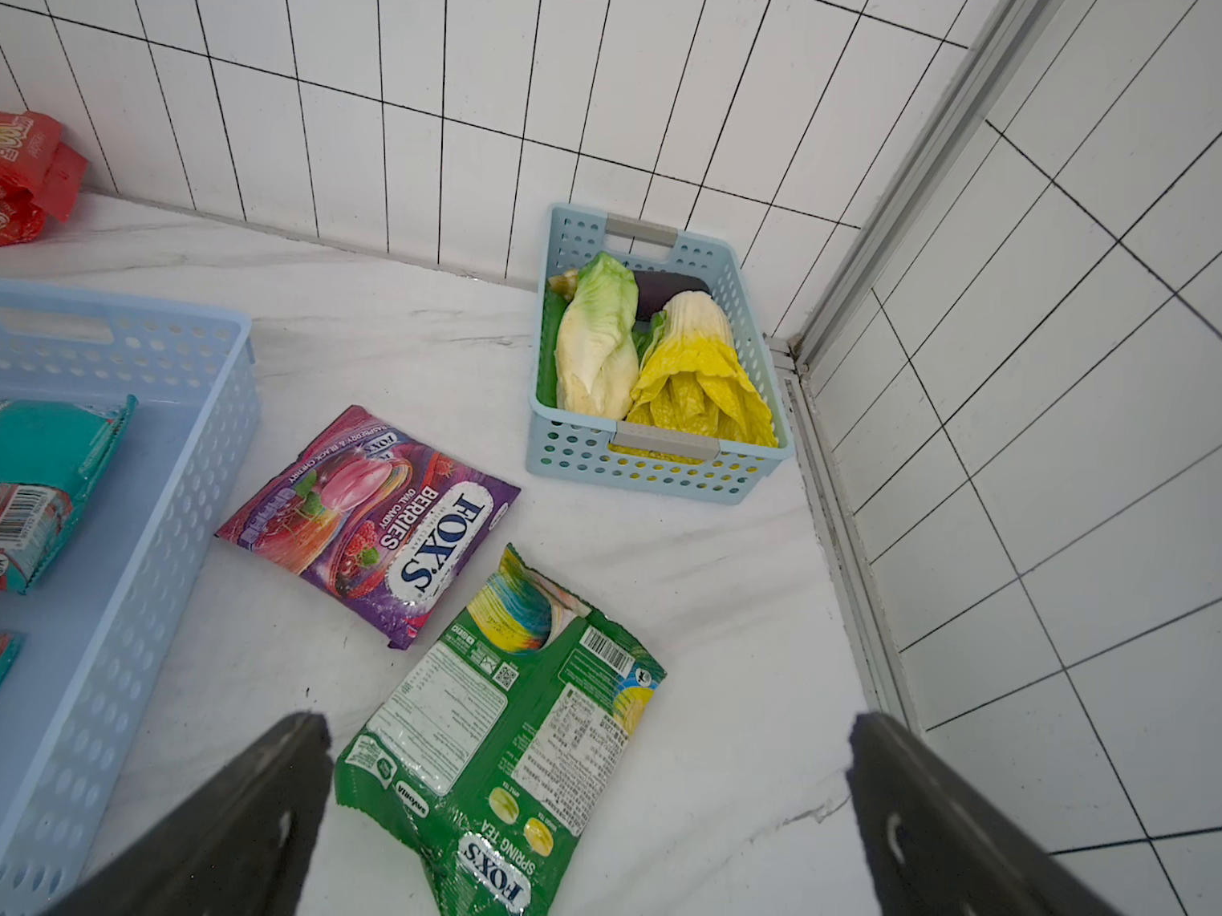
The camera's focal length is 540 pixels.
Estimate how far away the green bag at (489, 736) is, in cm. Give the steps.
Physical size ≈ 12.6 cm
Edge pixels: (412, 673), (589, 817)
Size in the image = √((589 − 412)² + (817 − 673)²) = 228 px
Distance from the camera = focal length × physical size ÷ size in the image = 540 × 12.6 ÷ 228 = 29.8 cm
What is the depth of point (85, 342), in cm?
37.2
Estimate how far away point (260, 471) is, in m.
0.396
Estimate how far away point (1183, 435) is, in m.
0.298
